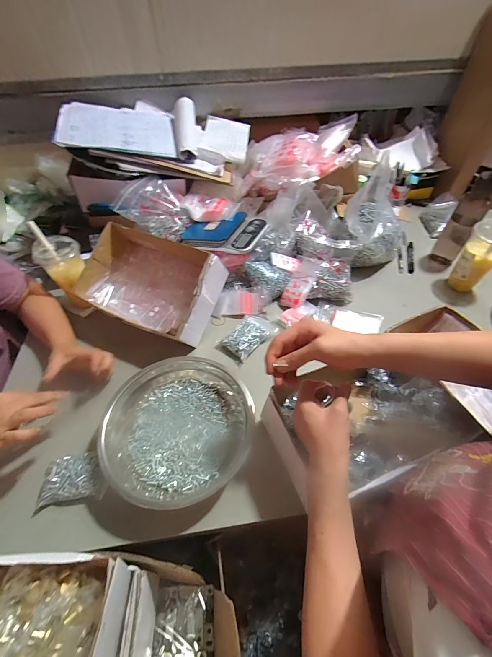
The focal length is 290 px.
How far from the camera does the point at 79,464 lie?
46.6cm

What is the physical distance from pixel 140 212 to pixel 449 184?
3.282 ft

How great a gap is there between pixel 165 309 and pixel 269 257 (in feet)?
0.971

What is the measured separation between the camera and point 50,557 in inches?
14.21

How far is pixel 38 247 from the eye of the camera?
624mm

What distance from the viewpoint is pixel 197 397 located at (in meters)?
0.550

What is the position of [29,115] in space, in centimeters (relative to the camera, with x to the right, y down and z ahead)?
(-59.7, -58.1, 81.3)

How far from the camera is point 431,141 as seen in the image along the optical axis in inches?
37.57

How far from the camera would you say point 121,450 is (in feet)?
1.590

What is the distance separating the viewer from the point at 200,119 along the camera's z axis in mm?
845

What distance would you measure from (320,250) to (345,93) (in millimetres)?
486

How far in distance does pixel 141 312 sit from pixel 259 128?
0.716m

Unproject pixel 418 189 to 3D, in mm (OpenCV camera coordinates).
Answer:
(585, -470, 1000)

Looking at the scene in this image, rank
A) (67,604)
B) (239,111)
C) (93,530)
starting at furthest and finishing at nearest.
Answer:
(239,111) > (93,530) > (67,604)

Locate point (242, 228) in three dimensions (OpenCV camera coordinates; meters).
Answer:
(-0.009, -0.241, 0.714)

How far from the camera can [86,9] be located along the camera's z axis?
0.675 meters

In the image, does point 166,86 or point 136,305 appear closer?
point 136,305

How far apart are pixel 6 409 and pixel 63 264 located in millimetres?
354

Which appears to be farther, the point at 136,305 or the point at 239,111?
the point at 239,111

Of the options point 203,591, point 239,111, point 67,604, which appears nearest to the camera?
point 67,604

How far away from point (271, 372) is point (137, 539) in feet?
1.064

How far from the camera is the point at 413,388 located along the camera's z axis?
0.500 metres

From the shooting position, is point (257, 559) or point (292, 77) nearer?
point (257, 559)
